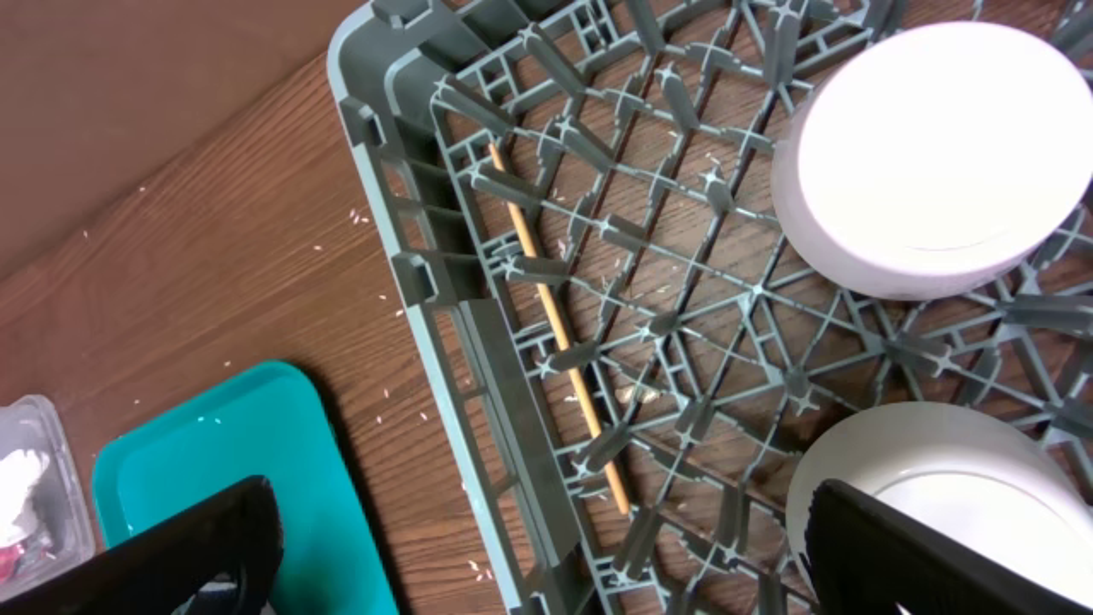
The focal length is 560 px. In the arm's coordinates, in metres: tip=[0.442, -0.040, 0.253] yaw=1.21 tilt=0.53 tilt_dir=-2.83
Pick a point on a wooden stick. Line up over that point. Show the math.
Wooden stick: pixel (555, 325)
Spot straight below the gripper: (688, 359)
Gap right in the picture ≈ -0.077 m
Gap up in the picture ≈ 0.019 m
Picture right, in the arm's axes = (cos(yaw), sin(yaw)) = (cos(1.21), sin(1.21)) = (0.353, 0.936)
Picture up, in the arm's axes = (-sin(yaw), cos(yaw)) = (-0.936, 0.353)
Move = gap right × picture right + gap up × picture up = -0.077 × (0.353, 0.936) + 0.019 × (-0.936, 0.353) = (-0.045, -0.065) m
Target = tip + move = (0.442, -0.040) + (-0.045, -0.065) = (0.397, -0.105) m
Distance to move = √((-0.045)² + (-0.065)²) = 0.079 m
Lined up to begin with (within 0.02 m)? 0.079 ≥ 0.02, so no
